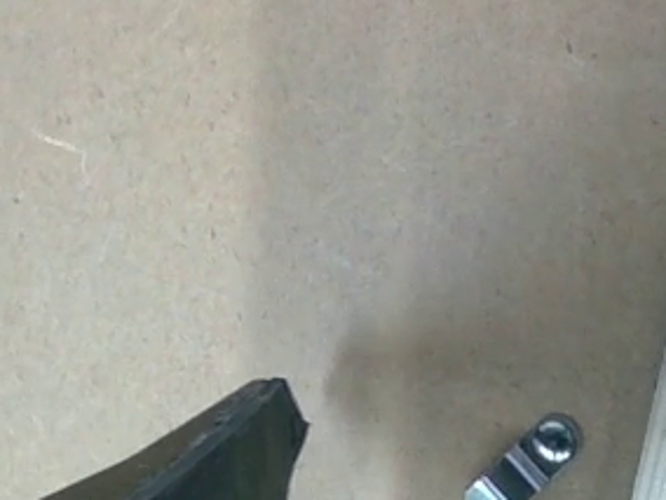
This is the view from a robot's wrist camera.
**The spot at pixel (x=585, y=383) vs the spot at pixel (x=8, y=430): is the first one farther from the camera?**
nope

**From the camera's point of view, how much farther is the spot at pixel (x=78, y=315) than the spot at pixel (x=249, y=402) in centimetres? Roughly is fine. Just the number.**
5

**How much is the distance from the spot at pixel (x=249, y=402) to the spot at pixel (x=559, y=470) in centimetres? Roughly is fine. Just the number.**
5

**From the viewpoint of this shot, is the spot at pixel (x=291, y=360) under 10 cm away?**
nope

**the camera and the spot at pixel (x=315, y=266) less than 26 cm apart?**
yep

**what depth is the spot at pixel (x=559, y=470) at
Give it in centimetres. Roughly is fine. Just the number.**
15

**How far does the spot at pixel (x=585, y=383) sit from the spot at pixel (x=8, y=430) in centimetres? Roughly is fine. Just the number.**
11

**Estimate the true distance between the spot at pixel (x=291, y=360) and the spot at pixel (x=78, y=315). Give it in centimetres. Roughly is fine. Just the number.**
4

